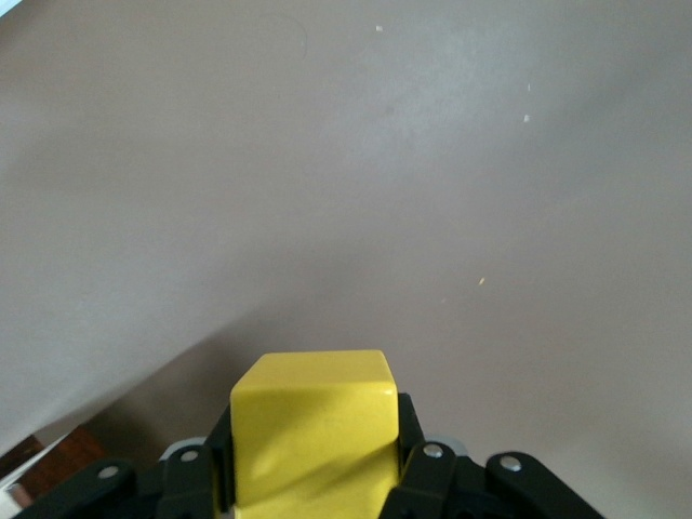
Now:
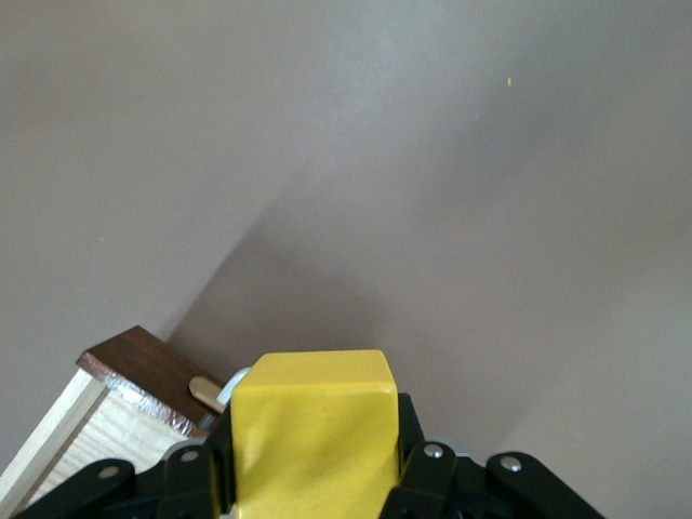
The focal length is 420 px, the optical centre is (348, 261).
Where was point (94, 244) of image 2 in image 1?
[73, 305]
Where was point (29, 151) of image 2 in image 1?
[39, 211]
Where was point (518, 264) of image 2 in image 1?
[438, 433]
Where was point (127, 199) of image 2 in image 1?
[113, 277]
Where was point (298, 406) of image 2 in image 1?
moved
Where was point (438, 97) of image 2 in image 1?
[413, 275]
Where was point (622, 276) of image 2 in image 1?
hidden
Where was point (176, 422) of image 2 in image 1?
out of view
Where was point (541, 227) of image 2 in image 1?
[468, 409]
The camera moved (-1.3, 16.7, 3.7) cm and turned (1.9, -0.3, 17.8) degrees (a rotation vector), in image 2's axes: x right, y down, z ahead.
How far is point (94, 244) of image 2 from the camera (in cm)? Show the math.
Match in image 1: (73, 305)
Lens distortion: small
With the camera's turn undone = (73, 305) rotated by (-1.9, 0.3, -17.8) degrees = (103, 401)
Parallax in y = 401 − 244 = 157 px
Pixels from centre = 401 − 261 = 140 px
Depth = (focal length × move down − pixels from centre × move ahead) / parallax = (420 × 16.7 − 140 × 3.7) / 157 = (7014 − 518) / 157 = 6496 / 157 = 41.4 cm
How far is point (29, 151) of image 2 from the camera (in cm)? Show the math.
Match in image 1: (39, 211)
Lens distortion: small
With the camera's turn undone = (39, 211) rotated by (-1.9, 0.3, -17.8) degrees = (44, 321)
Parallax in y = 321 − 151 = 170 px
Pixels from centre = 321 − 261 = 60 px
Depth = (focal length × move down − pixels from centre × move ahead) / parallax = (420 × 16.7 − 60 × 3.7) / 170 = (7014 − 222) / 170 = 6792 / 170 = 40.0 cm
